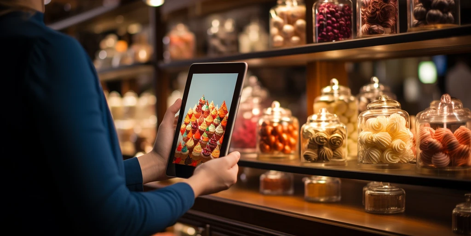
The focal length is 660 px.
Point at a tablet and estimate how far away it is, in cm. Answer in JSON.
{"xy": [206, 116], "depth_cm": 122.6}
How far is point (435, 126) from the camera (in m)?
1.27
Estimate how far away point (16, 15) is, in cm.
99.1
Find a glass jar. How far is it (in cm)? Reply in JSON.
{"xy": [341, 110], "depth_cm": 153.7}
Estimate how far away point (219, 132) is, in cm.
119.1
